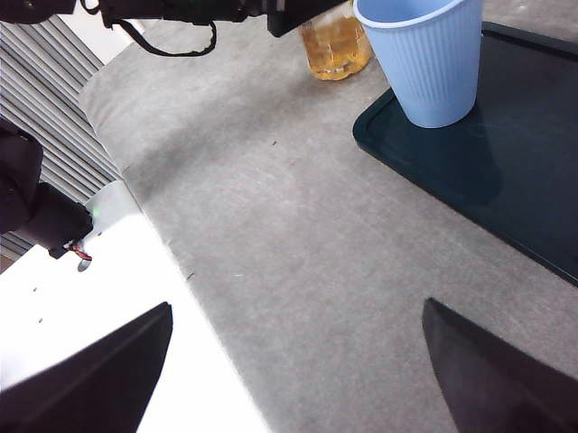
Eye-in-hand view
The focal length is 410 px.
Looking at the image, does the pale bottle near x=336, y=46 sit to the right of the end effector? yes
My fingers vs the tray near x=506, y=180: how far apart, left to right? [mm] 143 to the right
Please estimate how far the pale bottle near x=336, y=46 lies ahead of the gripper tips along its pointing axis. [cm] 30.3
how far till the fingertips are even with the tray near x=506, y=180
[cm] 16.6
